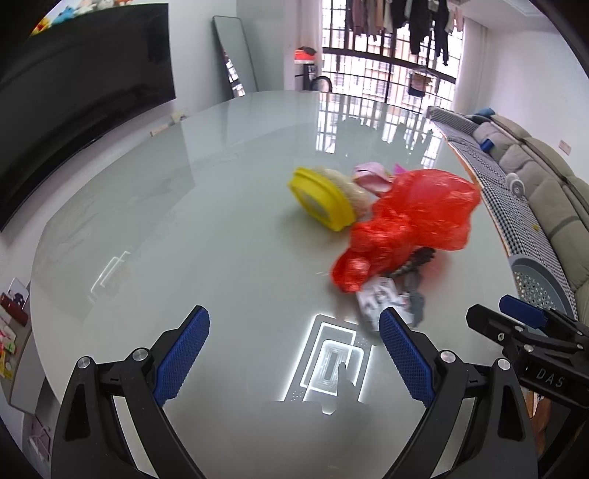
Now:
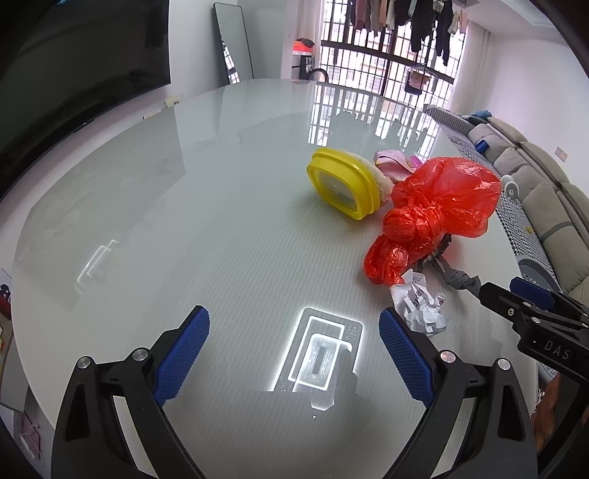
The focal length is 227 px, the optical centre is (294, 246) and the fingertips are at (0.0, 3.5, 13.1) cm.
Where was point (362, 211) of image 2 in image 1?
[338, 224]
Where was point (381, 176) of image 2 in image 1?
[355, 191]
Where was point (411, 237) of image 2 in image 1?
[368, 248]
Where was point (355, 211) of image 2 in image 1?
[332, 224]
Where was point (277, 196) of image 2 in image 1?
[268, 211]
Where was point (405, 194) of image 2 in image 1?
[376, 207]
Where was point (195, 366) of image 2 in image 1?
[197, 367]
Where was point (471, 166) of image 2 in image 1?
[440, 176]
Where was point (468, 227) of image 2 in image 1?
[437, 238]
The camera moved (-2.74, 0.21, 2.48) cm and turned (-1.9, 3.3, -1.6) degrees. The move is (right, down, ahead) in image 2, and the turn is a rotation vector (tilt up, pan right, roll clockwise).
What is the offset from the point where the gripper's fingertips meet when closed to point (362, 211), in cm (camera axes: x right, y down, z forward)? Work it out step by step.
Match in image 1: (338, 224)
Lens distortion: small
With the camera's turn undone = (338, 224) rotated by (1.9, -3.3, 1.6) degrees = (325, 218)
Disparity in x = 325 - 362 = -37 px
Pixels from centre = 325 - 294 = 31 px
Depth = (focal length × move right - pixels from centre × move ahead) / disparity = (227 × (-2.74) - 31 × 2.48) / (-37) = (-621.98 - 76.88) / (-37) = -698.86 / (-37) = 18.9 cm
Right of the camera ≈ 5.9 cm
Down from the camera ≈ -3.0 cm
Offset = (right, down, depth) - fingertips = (5.9, -3.0, 18.9) - (0.0, 3.5, 13.1) = (5.9, -6.5, 5.8) cm
If I closed now, would that point be between the fingertips? no
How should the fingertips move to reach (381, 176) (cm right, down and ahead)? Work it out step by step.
Match in image 1: (355, 191)
Lens distortion: too large to triangulate
Depth by eye ≈ 18.6 cm
Right of the camera ≈ 7.7 cm
Down from the camera ≈ -6.3 cm
Offset = (right, down, depth) - fingertips = (7.7, -6.3, 18.6) - (0.0, 3.5, 13.1) = (7.7, -9.8, 5.5) cm
If I closed now, would that point be between the fingertips? no
